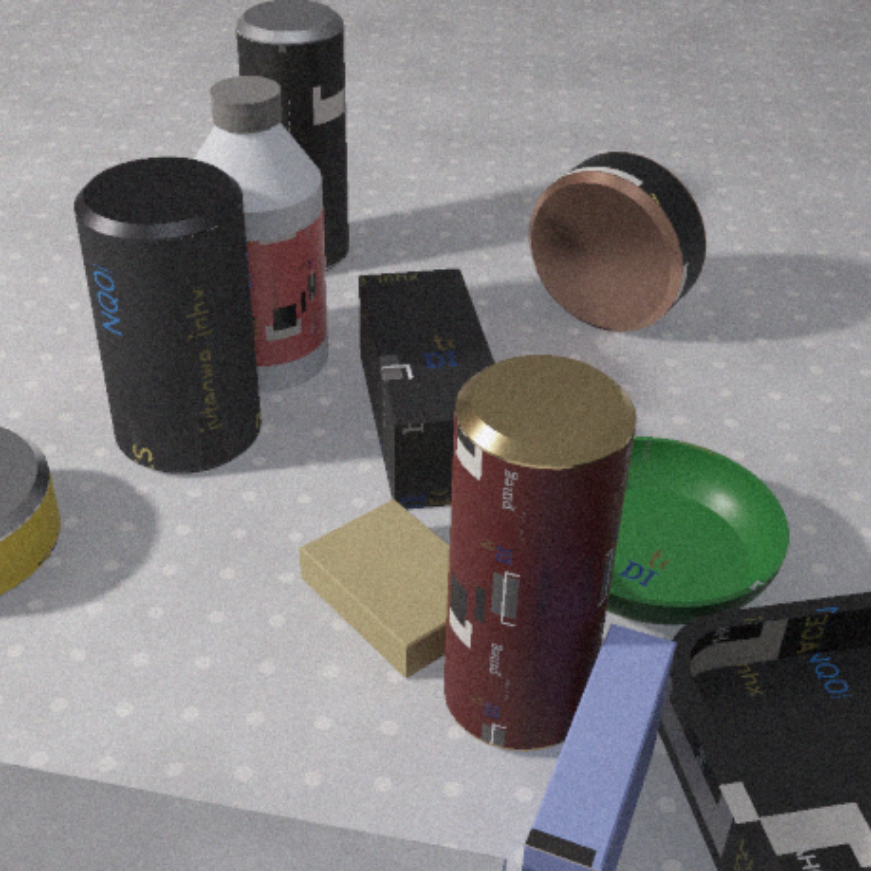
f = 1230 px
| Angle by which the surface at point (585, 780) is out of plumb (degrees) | 90 |
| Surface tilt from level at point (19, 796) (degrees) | 0 |
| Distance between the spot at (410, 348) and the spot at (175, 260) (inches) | 4.5 |
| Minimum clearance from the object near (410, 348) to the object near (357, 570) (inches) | 0.4 |
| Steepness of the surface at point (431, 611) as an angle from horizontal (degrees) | 0 |
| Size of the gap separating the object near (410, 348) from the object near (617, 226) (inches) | 2.2 |
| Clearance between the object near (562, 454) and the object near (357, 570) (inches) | 0.2 |
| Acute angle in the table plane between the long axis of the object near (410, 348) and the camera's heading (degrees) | 11 |
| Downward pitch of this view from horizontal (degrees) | 38 |
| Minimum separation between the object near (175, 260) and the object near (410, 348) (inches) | 2.0 |
